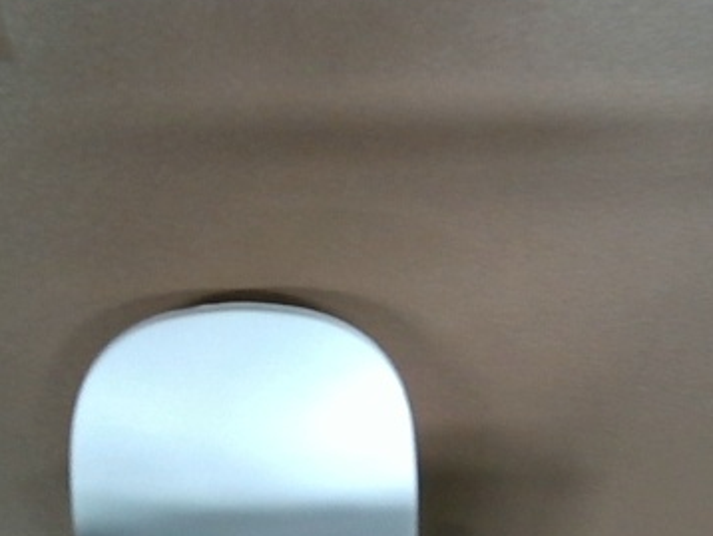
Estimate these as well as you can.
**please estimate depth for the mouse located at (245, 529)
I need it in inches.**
5.3 inches

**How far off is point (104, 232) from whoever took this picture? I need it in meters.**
0.124 meters

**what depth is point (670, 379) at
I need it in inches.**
5.6 inches

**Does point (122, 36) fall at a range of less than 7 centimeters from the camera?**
No

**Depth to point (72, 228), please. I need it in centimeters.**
12.3 centimeters

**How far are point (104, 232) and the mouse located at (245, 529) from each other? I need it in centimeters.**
5.7 centimeters

